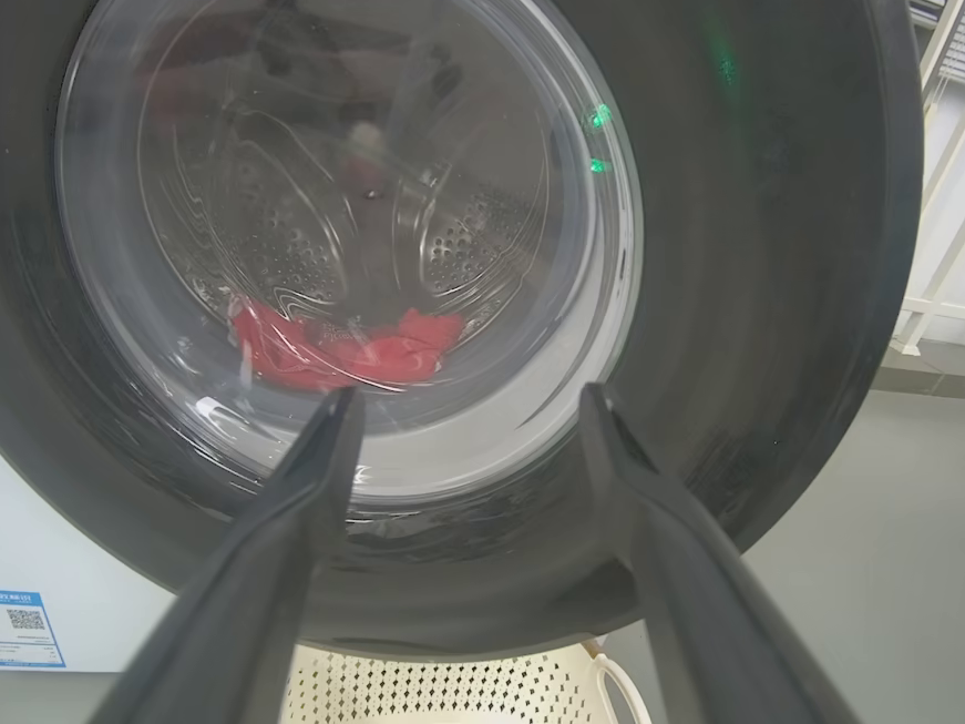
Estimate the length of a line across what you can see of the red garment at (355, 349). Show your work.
True size ≈ 15.1 cm
Endpoints: (239, 343), (440, 354)
Apparent size = √((440 - 239)² + (354 - 343)²) = 201 px
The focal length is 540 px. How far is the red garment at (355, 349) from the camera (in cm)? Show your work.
Depth = focal length × true size / apparent size = 540 × 15.1 / 201 = 40.6 cm
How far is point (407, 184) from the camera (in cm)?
37.1
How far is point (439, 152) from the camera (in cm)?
35.7
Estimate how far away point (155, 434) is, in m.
0.352
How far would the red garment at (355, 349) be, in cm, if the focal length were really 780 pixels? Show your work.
Depth = focal length × true size / apparent size = 780 × 15.1 / 201 = 58.6 cm
